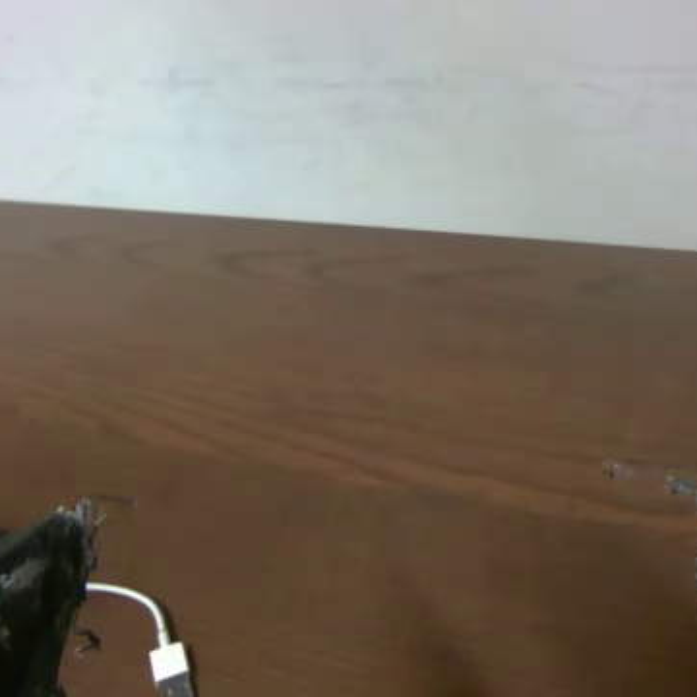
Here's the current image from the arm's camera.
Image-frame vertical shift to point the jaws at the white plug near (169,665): down
